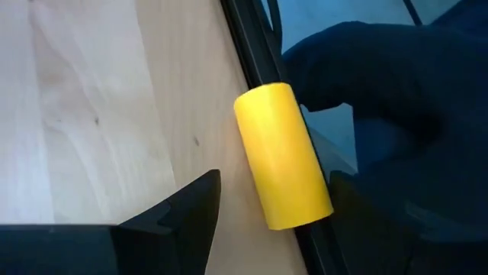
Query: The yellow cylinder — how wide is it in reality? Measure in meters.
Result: 0.029 m.
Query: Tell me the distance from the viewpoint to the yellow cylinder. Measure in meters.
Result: 0.104 m.
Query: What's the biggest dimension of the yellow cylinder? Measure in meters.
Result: 0.061 m.
